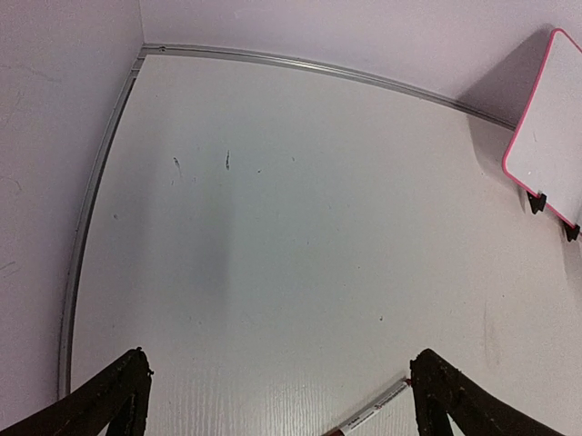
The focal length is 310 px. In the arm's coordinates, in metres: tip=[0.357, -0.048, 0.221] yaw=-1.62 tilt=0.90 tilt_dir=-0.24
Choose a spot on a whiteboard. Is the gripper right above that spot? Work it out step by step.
Whiteboard: at (302, 229)
Spot straight below the gripper: (234, 352)
Error right in the image ≈ 0.071 m
Error up in the image ≈ 0.139 m
Image right, in the arm's axes = (cos(yaw), sin(yaw)) = (cos(-1.62), sin(-1.62)) = (-0.049, -0.999)
Image up, in the arm's axes = (-sin(yaw), cos(yaw)) = (0.999, -0.049)
Move = error right × image right + error up × image up = 0.071 × (-0.049, -0.999) + 0.139 × (0.999, -0.049) = (0.135, -0.078) m
New position = tip + move = (0.357, -0.048) + (0.135, -0.078) = (0.492, -0.126) m
Distance to move = √(0.135² + (-0.078)²) = 0.156 m
Lined up (within 0.02 m)? 0.156 ≥ 0.02, so no
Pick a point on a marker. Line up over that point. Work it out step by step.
Marker: at (403, 383)
Spot straight below the gripper: (234, 352)
Error right in the image ≈ 0.193 m
Error up in the image ≈ -0.047 m
Image right, in the arm's axes = (cos(yaw), sin(yaw)) = (cos(-1.62), sin(-1.62)) = (-0.049, -0.999)
Image up, in the arm's axes = (-sin(yaw), cos(yaw)) = (0.999, -0.049)
Move = error right × image right + error up × image up = 0.193 × (-0.049, -0.999) + (-0.047) × (0.999, -0.049) = (-0.056, -0.191) m
New position = tip + move = (0.357, -0.048) + (-0.056, -0.191) = (0.301, -0.239) m
Distance to move = √((-0.056)² + (-0.191)²) = 0.199 m
Lined up before the move (within 0.02 m)? 0.199 ≥ 0.02, so no
